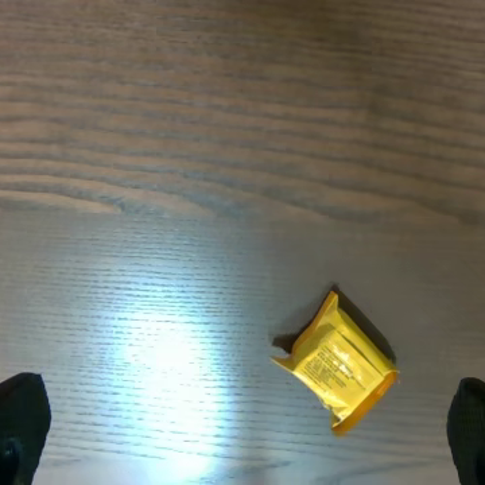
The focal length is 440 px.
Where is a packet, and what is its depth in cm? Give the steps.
Pixel: (337, 361)
Opposite edges: (306, 327), (371, 406)
Span in the image = √((371 − 306)² + (406 − 327)²) = 102 px
Actual span ≈ 6.6 cm
Depth = focal length × actual span ÷ span in the image = 440 × 6.6 ÷ 102 = 28.5 cm
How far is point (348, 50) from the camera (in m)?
0.260
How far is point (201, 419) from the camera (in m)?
0.312
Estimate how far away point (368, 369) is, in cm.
27.9
